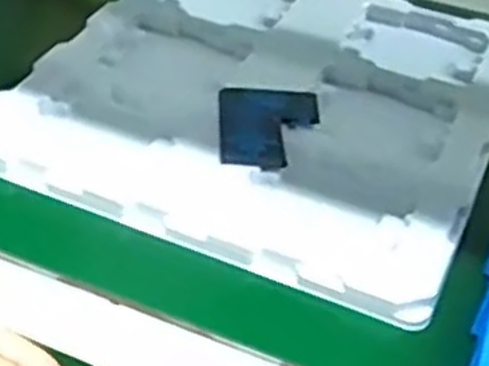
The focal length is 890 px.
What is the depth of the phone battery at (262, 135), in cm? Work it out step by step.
Opposite edges: (218, 123), (319, 122)
Physical size ~ 6.0 cm
Size in pixels = sqrt((319 - 218)**2 + (123 - 122)**2) = 101 px
Distance from the camera = focal length * physical size / size in pixels = 890 * 6.0 / 101 = 52.9 cm
